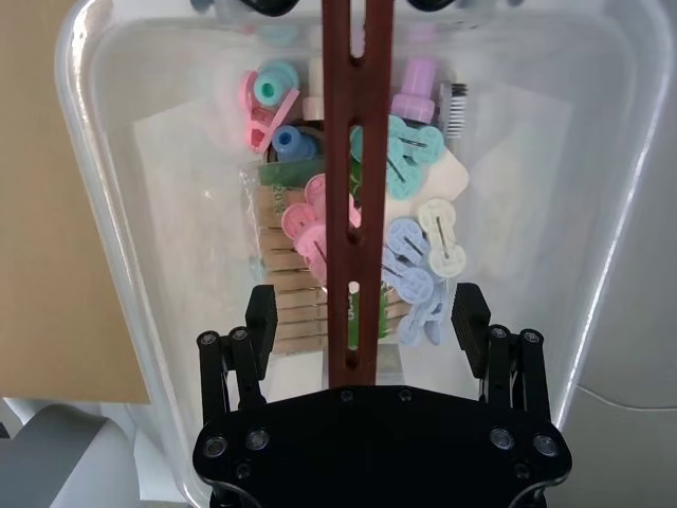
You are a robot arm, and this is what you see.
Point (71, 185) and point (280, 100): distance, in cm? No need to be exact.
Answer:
21 cm.
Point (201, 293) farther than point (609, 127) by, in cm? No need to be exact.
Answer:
7 cm.
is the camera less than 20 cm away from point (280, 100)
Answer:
No.
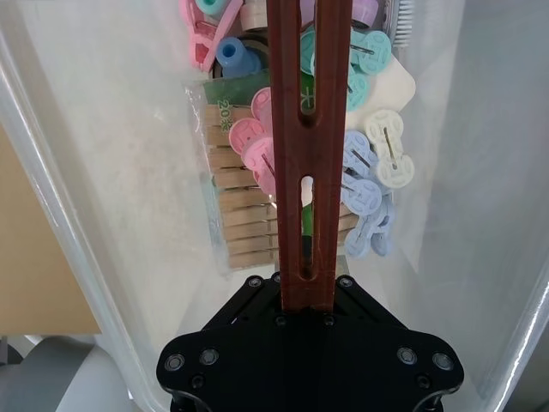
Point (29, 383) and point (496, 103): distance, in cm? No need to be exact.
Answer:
64 cm.
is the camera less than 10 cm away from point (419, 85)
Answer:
No.
